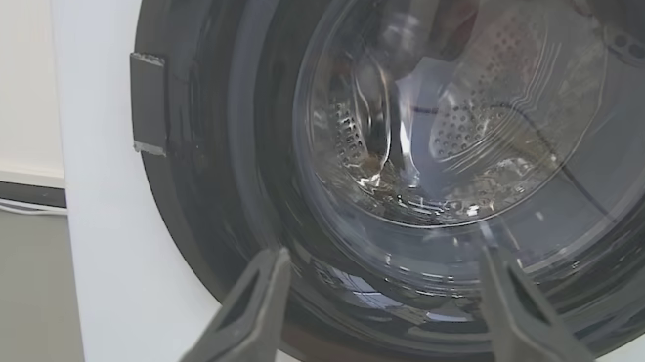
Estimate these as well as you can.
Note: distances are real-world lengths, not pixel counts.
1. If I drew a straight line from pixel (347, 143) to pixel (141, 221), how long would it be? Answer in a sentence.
The 3D distance between pixel (347, 143) and pixel (141, 221) comes to 16.5 cm.
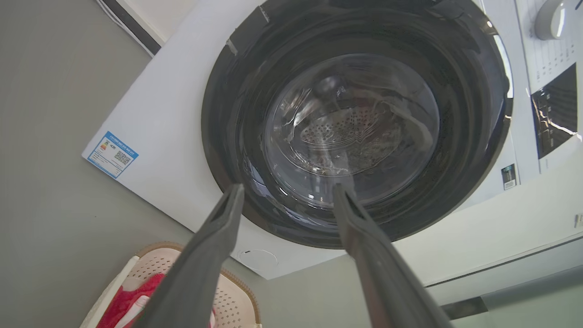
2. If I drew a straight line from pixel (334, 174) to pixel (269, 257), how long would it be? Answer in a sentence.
The 3D distance between pixel (334, 174) and pixel (269, 257) comes to 33.3 cm.
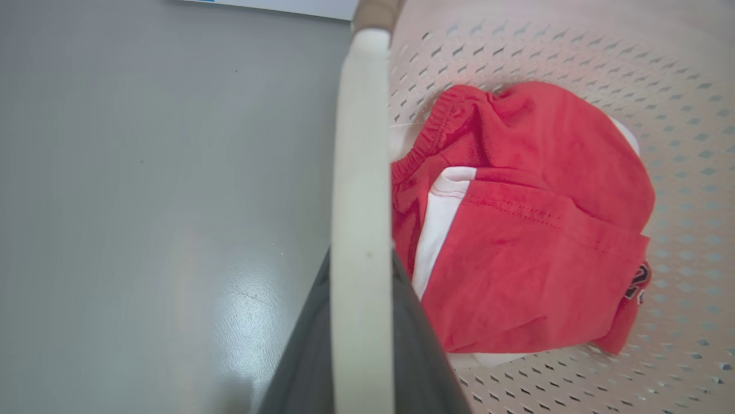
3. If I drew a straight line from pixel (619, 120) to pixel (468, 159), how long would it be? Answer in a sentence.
The 3D distance between pixel (619, 120) and pixel (468, 159) comes to 14.0 cm.
